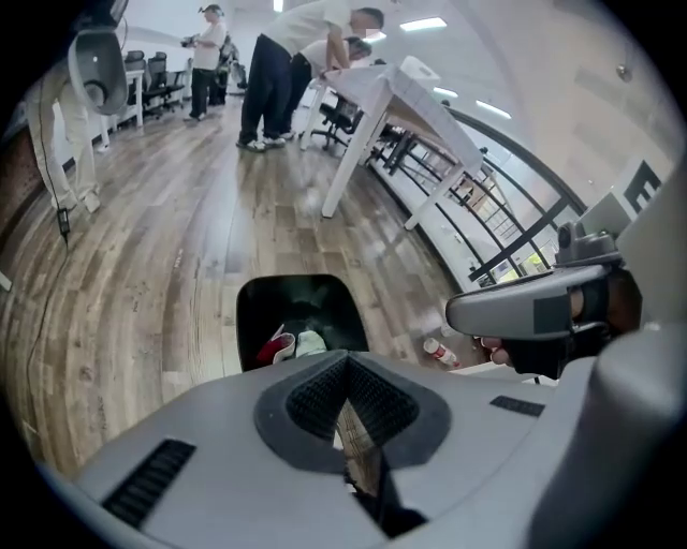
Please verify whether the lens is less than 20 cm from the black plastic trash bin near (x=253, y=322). no
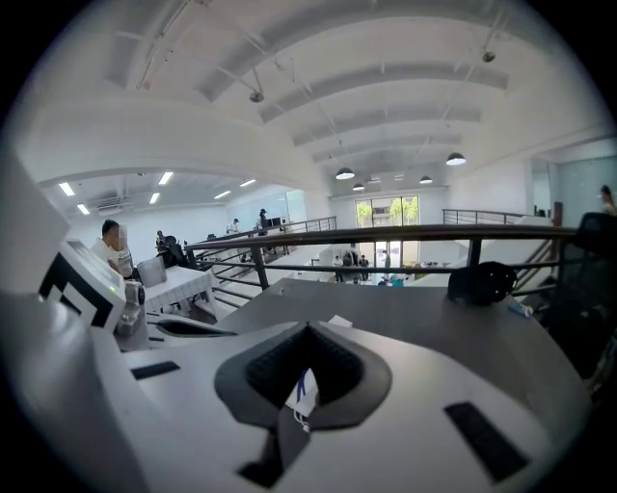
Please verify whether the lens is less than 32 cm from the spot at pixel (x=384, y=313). no
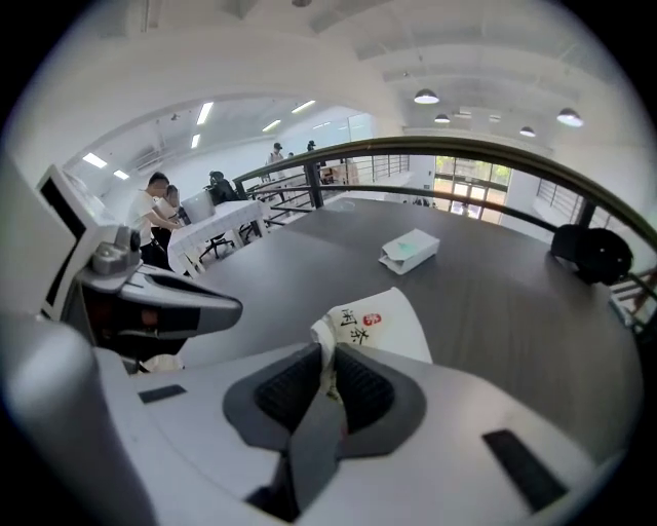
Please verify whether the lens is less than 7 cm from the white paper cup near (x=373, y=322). no
